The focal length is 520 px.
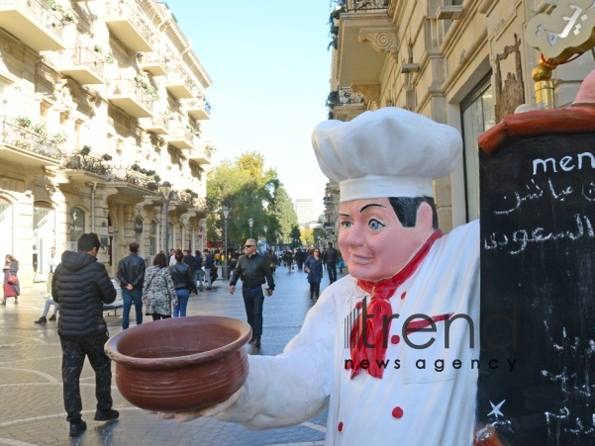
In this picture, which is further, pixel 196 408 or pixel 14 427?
pixel 14 427

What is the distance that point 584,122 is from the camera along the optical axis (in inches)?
49.3

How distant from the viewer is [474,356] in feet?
4.80

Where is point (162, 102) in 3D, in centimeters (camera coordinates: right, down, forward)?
(-869, -780, 3374)

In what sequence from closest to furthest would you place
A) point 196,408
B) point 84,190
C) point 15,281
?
point 196,408 < point 15,281 < point 84,190

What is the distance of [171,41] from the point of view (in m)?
35.6

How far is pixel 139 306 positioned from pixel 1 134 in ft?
37.3

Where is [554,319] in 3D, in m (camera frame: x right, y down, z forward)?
(0.64, 0.24, 1.30)

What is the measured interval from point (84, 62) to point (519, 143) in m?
24.1

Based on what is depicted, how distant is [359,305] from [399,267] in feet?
0.62

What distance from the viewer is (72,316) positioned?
4.72 m

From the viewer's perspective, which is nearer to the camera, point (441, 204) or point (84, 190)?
point (441, 204)

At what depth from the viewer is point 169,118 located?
33.1m

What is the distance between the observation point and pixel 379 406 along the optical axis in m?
1.49

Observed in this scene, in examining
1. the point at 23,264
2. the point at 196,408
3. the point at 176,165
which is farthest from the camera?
the point at 176,165

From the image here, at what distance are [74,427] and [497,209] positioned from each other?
4.43m

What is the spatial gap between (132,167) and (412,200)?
85.6ft

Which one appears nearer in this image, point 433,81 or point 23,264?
point 433,81

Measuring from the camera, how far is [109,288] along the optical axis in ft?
16.0

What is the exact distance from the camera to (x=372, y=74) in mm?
14839

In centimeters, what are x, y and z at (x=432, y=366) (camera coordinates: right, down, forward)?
(38, 40, 147)

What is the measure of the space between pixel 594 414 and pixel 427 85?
28.0ft

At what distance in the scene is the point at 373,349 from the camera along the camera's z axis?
1.56 m
